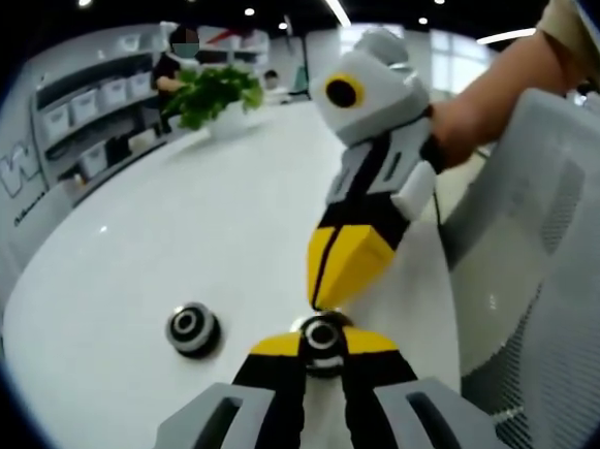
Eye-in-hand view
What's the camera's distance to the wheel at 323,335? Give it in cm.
11.5

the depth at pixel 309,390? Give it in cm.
10.5

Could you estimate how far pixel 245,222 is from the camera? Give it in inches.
10.2

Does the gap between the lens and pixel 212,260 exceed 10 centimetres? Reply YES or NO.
YES

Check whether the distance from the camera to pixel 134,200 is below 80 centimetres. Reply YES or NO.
YES

